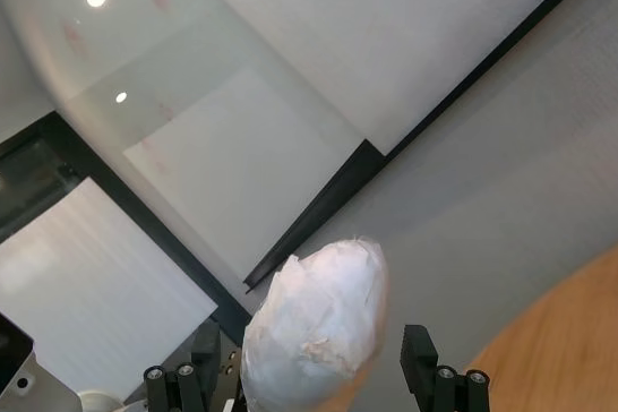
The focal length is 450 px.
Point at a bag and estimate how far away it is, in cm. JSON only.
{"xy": [316, 331], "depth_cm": 12.5}
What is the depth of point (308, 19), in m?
0.621
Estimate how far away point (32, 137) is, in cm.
245.0
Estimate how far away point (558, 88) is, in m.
0.474
